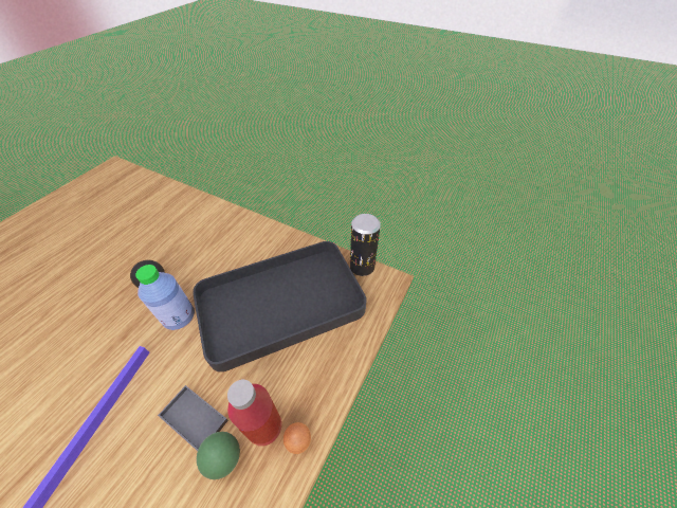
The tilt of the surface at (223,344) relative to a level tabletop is 0 deg.
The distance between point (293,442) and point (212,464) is 10.6 cm.
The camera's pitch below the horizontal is 50 deg.
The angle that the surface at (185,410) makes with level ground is 0 deg.
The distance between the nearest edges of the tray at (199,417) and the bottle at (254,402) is 3.0 cm.
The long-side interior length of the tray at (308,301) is 28.9 cm.
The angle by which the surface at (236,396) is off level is 0 deg.
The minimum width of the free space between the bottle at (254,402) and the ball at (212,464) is 1.2 cm.
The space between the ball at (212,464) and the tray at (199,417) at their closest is 0.7 cm.
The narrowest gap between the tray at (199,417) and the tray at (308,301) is 4.3 cm.
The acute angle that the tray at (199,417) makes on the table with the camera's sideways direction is 33 deg.
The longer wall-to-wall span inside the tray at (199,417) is 8.7 cm.
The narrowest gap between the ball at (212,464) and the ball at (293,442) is 6.0 cm.
